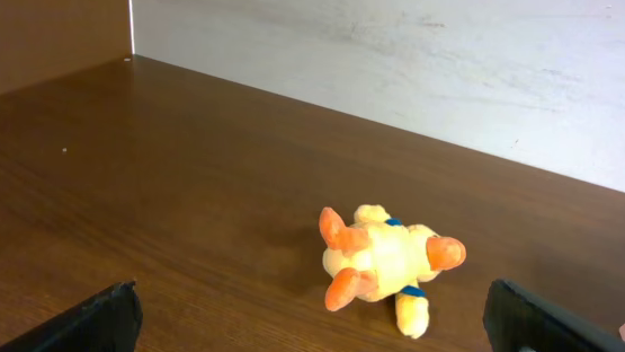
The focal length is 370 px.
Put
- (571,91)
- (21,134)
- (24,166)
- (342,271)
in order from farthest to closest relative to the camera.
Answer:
1. (571,91)
2. (21,134)
3. (24,166)
4. (342,271)

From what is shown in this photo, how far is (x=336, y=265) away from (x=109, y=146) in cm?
32.3

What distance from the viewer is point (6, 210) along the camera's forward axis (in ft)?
1.086

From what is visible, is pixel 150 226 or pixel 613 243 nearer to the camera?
pixel 150 226

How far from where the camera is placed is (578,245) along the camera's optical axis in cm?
42.2

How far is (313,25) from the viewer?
0.586 metres

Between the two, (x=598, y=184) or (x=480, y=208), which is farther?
(x=598, y=184)

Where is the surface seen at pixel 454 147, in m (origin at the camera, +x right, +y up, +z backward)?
(0.231, 0.047, -0.592)

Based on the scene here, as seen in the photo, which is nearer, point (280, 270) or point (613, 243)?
point (280, 270)

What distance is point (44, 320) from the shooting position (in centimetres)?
25.3

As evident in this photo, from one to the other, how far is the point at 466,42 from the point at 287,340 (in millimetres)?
474

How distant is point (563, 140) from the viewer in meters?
0.544

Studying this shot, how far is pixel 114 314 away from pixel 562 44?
60.0 centimetres

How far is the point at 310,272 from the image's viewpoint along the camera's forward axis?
12.82 inches

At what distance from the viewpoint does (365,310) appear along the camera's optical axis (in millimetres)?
301

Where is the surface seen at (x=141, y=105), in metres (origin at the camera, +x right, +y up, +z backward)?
(-0.253, 0.104, -0.539)

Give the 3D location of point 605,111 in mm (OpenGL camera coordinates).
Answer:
(416, 92, -509)

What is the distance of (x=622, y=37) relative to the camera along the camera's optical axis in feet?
1.528

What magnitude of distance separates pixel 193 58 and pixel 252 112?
0.201 metres

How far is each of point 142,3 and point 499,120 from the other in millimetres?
655

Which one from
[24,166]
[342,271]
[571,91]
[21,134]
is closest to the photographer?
[342,271]

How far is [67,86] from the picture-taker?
55.5cm

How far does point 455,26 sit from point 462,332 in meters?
0.419
